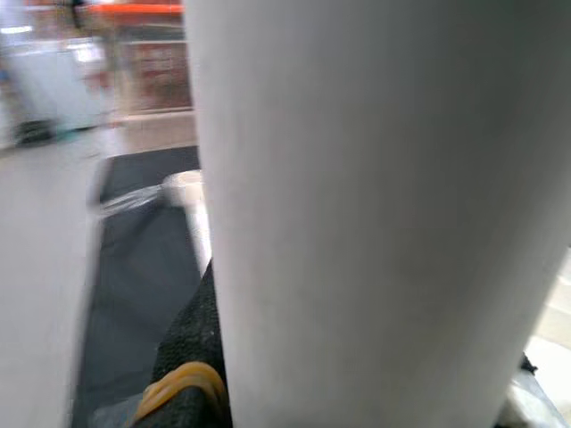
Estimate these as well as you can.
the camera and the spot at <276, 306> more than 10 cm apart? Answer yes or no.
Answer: No
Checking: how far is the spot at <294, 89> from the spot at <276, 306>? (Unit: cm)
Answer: 3 cm
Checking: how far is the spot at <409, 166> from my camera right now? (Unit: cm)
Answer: 4 cm
